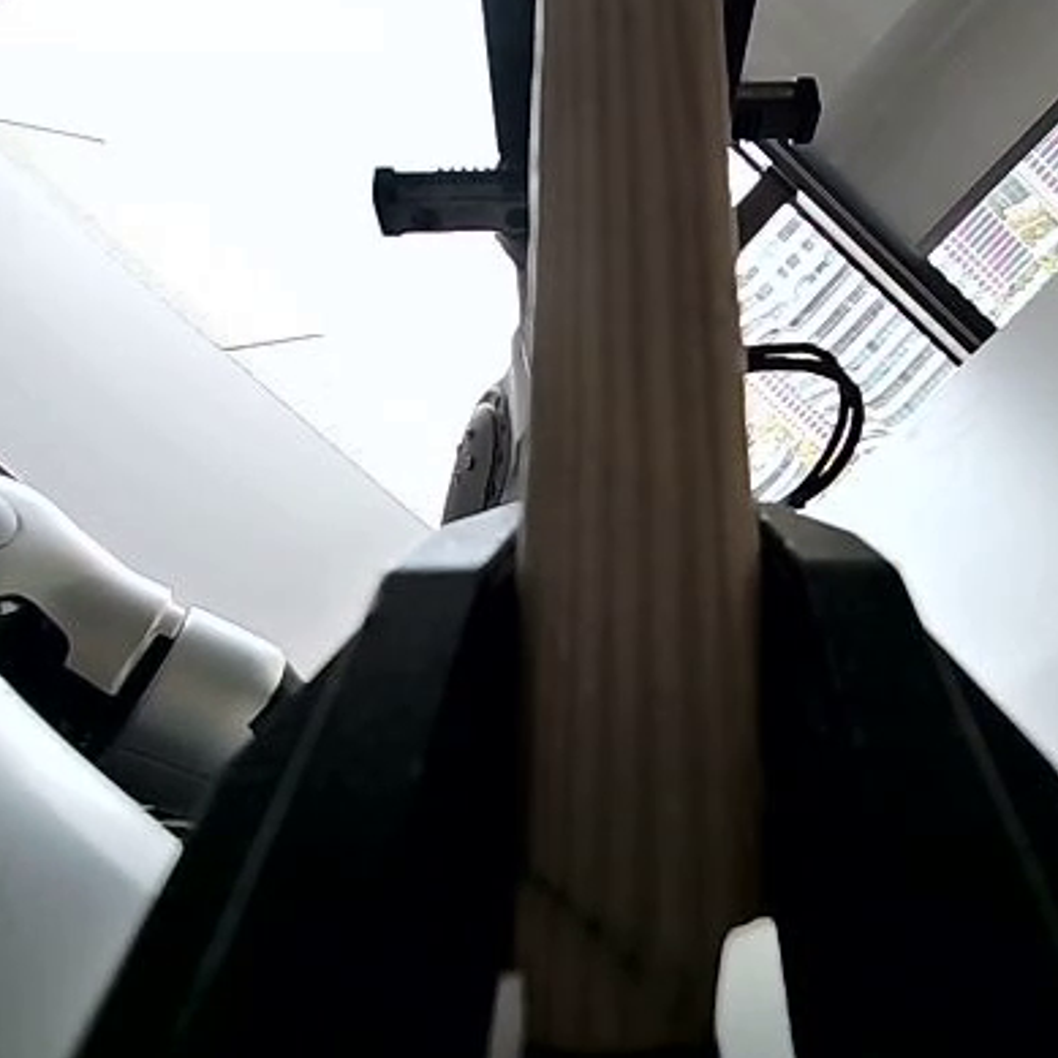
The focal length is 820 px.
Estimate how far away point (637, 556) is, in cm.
7.9
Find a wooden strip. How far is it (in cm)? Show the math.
Position in the image: (640, 537)
Endpoints: (531, 410), (741, 410)
Apparent size = 741 - 531 = 210 px
True size ≈ 2.1 cm
Distance = focal length × true size / apparent size = 820 × 2.1 / 210 = 8.2 cm
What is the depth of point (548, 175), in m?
0.091
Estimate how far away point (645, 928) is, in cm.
7.3
